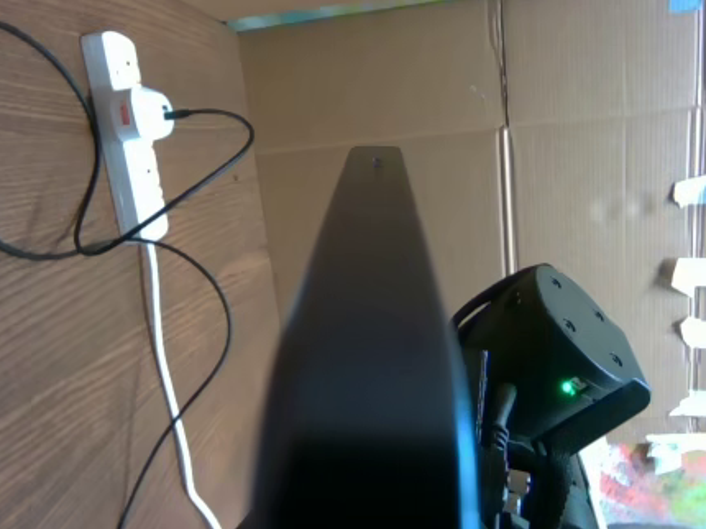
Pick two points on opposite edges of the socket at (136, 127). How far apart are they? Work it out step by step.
Actual span ≈ 17.6 cm
Endpoints: (117, 33), (153, 212)
Span in pixels = √((153 − 117)² + (212 − 33)²) = 183 px
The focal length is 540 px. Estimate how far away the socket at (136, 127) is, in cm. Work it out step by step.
Distance = focal length × actual span / span in pixels = 540 × 17.6 / 183 = 51.9 cm
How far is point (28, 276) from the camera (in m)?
0.413
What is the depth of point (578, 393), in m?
0.198
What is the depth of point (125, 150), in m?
0.519
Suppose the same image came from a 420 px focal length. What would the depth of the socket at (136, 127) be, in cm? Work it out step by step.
Distance = focal length × actual span / span in pixels = 420 × 17.6 / 183 = 40.4 cm
